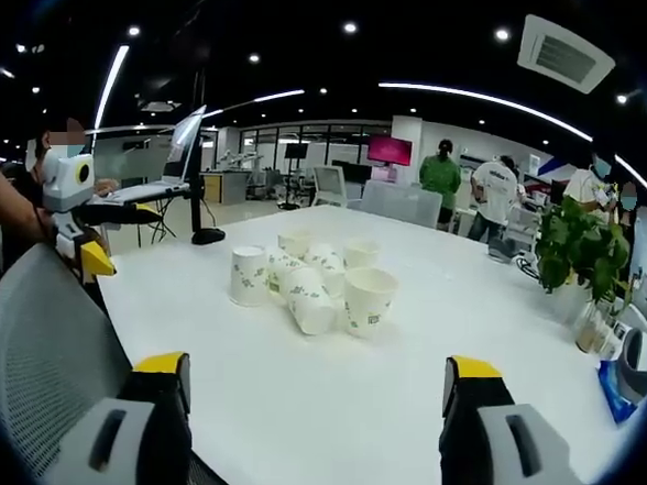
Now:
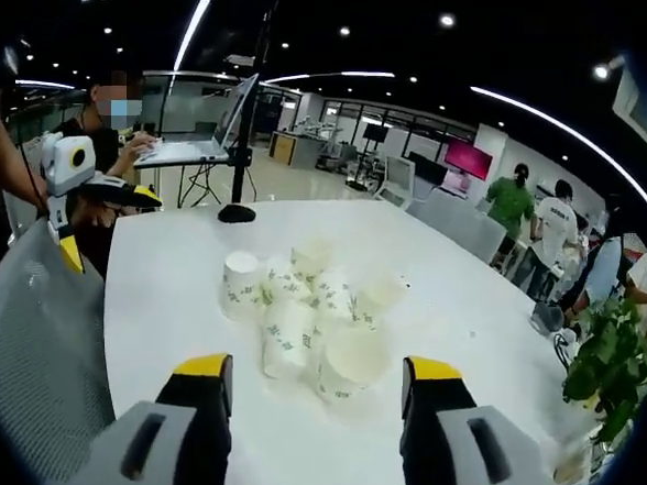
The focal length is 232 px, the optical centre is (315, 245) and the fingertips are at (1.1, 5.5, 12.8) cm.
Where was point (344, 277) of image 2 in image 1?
[330, 246]
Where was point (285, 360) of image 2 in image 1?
[317, 306]
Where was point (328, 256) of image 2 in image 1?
[307, 239]
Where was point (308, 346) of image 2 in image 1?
[328, 294]
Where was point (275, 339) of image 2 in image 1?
[302, 295]
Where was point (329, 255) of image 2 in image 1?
[307, 238]
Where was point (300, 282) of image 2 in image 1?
[296, 259]
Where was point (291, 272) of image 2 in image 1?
[286, 253]
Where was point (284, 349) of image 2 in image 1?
[313, 297]
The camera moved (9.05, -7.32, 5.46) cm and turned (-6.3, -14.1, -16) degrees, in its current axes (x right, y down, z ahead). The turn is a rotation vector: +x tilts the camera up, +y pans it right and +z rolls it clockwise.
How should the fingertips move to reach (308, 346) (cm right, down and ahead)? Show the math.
In image 1: (328, 294)
Lens distortion: small
With the camera's turn undone = (328, 294) rotated by (6.3, 14.1, 16) degrees = (375, 279)
Parallax in x = 375 - 308 = 67 px
Pixels from centre = 375 - 315 = 60 px
Depth = (focal length · move right - pixels from centre · move ahead) / parallax = (232 · 9.05 - 60 · 5.46) / 67 = (2099.6 - 327.6) / 67 = 1772 / 67 = 26.4 cm
Right of the camera ≈ -0.8 cm
Down from the camera ≈ 12.4 cm
From the fingertips = (right, down, depth) - fingertips = (-0.8, 12.4, 26.4) - (1.1, 5.5, 12.8) = (-1.9, 6.9, 13.6) cm
Is that point where the fingertips would close? no
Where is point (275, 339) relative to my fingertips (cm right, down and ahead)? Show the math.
In image 1: (302, 295)
Lens distortion: small
With the camera's turn undone = (302, 295) rotated by (6.3, 14.1, 16) degrees = (349, 272)
Parallax in x = 349 - 275 = 74 px
Pixels from centre = 349 - 315 = 34 px
Depth = (focal length · move right - pixels from centre · move ahead) / parallax = (232 · 9.05 - 34 · 5.46) / 74 = (2099.6 - 185.64) / 74 = 1913.96 / 74 = 25.9 cm
Right of the camera ≈ -4.7 cm
Down from the camera ≈ 11.2 cm
From the fingertips = (right, down, depth) - fingertips = (-4.7, 11.2, 25.9) - (1.1, 5.5, 12.8) = (-5.8, 5.7, 13.1) cm
Is that point where the fingertips would close? no
